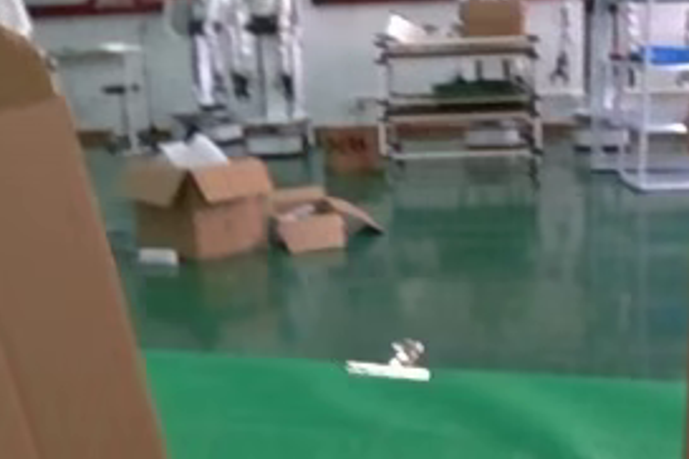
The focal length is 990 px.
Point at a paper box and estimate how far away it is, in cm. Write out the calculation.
Position in the image: (203, 215)
Opposite edges: (134, 207), (265, 210)
Apparent span = sqrt((265 - 134)^2 + (210 - 207)^2) = 131 px
Actual span ≈ 38.0 cm
Depth = focal length * actual span / apparent span = 990 * 38.0 / 131 = 287.2 cm
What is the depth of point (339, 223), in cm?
281.6
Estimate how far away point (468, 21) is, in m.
3.340
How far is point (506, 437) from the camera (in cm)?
61.6
